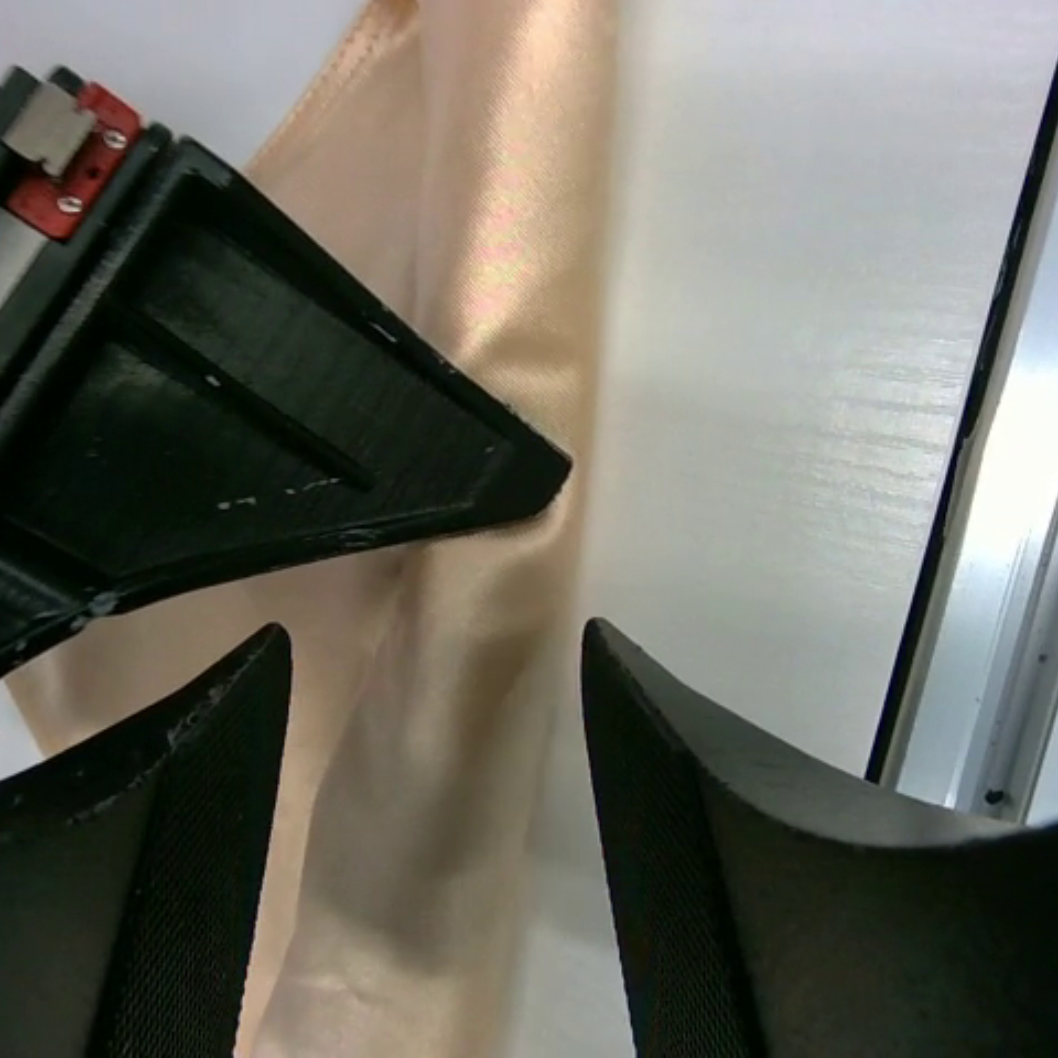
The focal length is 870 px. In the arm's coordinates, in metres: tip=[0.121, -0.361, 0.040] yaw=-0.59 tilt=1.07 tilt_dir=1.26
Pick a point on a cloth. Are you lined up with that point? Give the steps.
Cloth: at (441, 155)
Spot straight below the gripper: (472, 639)
Error right in the picture ≈ -0.003 m
Error up in the picture ≈ 0.097 m
Picture right, in the arm's axes = (cos(yaw), sin(yaw)) = (cos(-0.59), sin(-0.59)) = (0.831, -0.556)
Picture up, in the arm's axes = (-sin(yaw), cos(yaw)) = (0.556, 0.831)
Move = error right * picture right + error up * picture up = -0.003 * (0.831, -0.556) + 0.097 * (0.556, 0.831) = (0.051, 0.082) m
Target = tip + move = (0.121, -0.361) + (0.051, 0.082) = (0.172, -0.279) m
Length of the move = sqrt(0.051^2 + 0.082^2) = 0.097 m
Lined up (within 0.02 m)? 0.097 >= 0.02, so no
